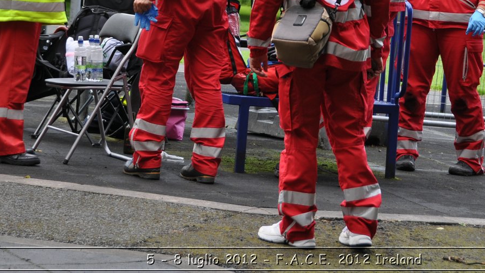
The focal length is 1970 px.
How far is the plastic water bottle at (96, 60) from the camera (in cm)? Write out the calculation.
Edge pixels: (95, 34), (96, 80)
True size ≈ 34.3 cm
Apparent size = √((96 − 95)² + (80 − 34)²) = 46 px
Distance from the camera = focal length × true size ÷ apparent size = 1970 × 34.3 ÷ 46 = 1468.9 cm
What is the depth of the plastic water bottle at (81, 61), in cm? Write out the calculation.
Edge pixels: (82, 36), (80, 81)
True size ≈ 33.4 cm
Apparent size = √((82 − 80)² + (81 − 36)²) = 45 px
Distance from the camera = focal length × true size ÷ apparent size = 1970 × 33.4 ÷ 45 = 1462.2 cm
